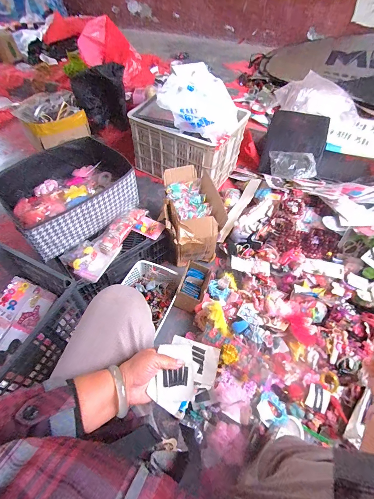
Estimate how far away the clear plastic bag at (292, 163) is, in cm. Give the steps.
Opposite edges: (270, 164), (316, 167)
Real size ≈ 22.8 cm
Size in the image = sqrt((316 - 270)^2 + (167 - 164)^2) = 46 px
Focal length ≈ 250 px
Depth = focal length * real size / size in the image = 250 * 22.8 / 46 = 123.9 cm
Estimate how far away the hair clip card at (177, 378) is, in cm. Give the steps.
Opposite edges: (176, 344), (176, 402)
Real size ≈ 9.9 cm
Size in the image = 402 - 344 = 58 px
Depth = focal length * real size / size in the image = 250 * 9.9 / 58 = 42.7 cm
